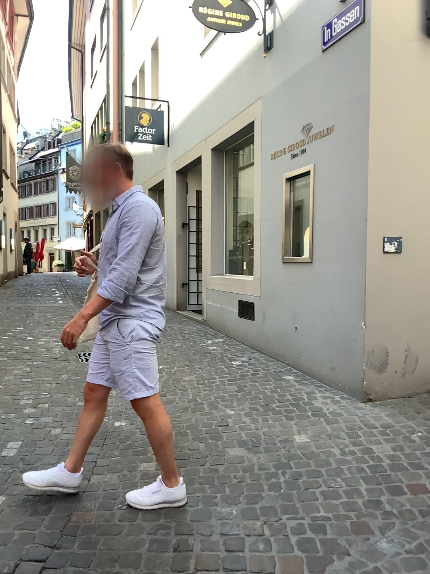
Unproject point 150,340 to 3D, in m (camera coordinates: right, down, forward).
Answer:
(-0.30, 0.25, 2.15)

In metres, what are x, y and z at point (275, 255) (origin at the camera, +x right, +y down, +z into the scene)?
(0.59, -0.30, 4.74)

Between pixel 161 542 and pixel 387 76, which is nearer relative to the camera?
pixel 161 542

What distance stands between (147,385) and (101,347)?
348mm

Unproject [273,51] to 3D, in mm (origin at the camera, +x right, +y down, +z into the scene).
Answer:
(571, -2327, 4742)

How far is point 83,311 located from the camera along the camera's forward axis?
6.63ft

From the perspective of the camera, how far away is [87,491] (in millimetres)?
2387

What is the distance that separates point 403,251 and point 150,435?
7.61ft

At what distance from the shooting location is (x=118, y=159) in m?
2.16

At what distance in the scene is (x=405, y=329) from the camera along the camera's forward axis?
3.53 metres

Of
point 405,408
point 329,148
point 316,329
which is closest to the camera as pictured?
point 405,408

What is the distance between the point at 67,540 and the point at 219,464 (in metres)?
0.90

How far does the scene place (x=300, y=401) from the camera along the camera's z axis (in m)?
3.56

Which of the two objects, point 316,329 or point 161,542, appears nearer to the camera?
point 161,542

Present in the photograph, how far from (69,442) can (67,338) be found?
3.94 feet

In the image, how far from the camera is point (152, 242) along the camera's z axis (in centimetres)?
213

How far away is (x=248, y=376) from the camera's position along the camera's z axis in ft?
13.9

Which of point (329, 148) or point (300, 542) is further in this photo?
point (329, 148)

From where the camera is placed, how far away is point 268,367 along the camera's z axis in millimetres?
4496

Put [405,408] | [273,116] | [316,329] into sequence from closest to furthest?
[405,408]
[316,329]
[273,116]

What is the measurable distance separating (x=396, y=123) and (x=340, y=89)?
0.55 m

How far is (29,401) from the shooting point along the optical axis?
11.9 ft

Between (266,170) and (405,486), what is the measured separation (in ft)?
11.0
